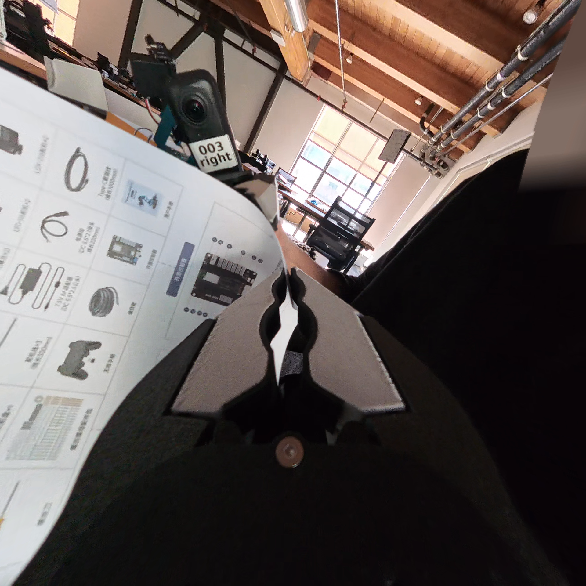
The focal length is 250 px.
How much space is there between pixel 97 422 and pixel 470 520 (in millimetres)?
160

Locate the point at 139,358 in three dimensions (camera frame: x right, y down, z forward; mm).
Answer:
(-89, 38, 142)

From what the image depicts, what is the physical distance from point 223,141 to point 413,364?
0.256 meters

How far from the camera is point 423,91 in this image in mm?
4070

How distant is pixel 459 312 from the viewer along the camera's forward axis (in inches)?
9.14

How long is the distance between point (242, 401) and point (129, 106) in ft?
4.112

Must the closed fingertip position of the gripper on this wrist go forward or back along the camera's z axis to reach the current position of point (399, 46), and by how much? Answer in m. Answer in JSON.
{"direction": "forward", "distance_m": 3.760}

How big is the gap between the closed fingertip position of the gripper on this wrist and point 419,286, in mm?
189

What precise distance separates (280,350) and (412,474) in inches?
5.04

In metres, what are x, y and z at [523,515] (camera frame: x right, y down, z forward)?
(0.148, 0.143, 0.158)

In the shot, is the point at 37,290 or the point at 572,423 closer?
the point at 37,290

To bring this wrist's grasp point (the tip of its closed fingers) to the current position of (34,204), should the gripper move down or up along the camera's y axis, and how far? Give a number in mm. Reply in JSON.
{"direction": "up", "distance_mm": 28}

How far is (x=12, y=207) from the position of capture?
4.45 inches

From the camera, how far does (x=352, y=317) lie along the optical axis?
95 millimetres

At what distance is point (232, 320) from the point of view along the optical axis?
0.093 m

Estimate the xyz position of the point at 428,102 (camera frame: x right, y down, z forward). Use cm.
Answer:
(257.1, -362.8, 468.0)

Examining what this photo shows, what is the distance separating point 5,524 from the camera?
100 mm

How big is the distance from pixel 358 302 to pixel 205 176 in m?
0.262

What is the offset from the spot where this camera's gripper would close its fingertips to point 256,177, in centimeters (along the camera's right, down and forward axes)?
(-3.3, -9.2, 7.4)

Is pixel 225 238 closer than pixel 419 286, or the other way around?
pixel 225 238

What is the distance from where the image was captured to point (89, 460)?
0.054 m

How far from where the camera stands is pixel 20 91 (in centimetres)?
10.5

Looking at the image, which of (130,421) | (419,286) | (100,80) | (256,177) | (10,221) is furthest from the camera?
(100,80)

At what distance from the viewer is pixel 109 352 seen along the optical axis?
13.7 centimetres

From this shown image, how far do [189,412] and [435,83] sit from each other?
561.3 centimetres

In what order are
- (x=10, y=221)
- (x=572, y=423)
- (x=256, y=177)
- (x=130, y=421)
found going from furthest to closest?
(x=256, y=177)
(x=572, y=423)
(x=10, y=221)
(x=130, y=421)

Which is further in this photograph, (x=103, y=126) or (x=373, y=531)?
(x=103, y=126)
